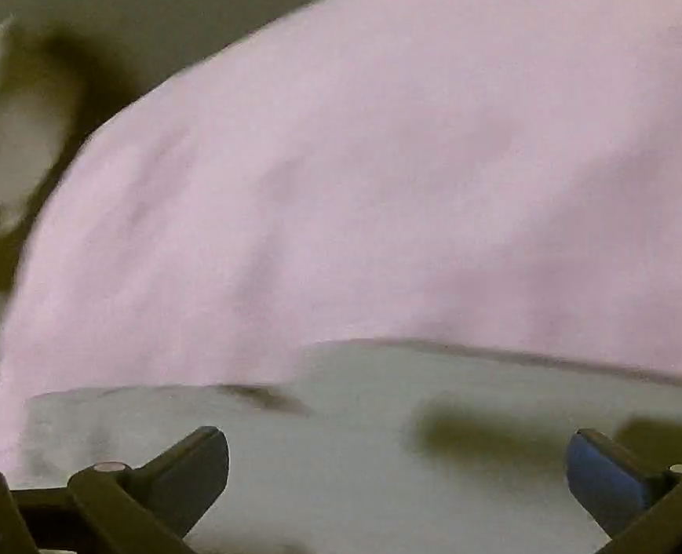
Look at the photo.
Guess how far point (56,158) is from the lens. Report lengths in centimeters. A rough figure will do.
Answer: 149 cm
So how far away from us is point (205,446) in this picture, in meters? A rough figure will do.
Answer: 0.12 m
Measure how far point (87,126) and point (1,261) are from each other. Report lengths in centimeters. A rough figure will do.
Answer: 49 cm
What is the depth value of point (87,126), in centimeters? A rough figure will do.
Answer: 165 cm
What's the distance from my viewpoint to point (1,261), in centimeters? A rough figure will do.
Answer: 157 cm
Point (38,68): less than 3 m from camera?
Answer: yes
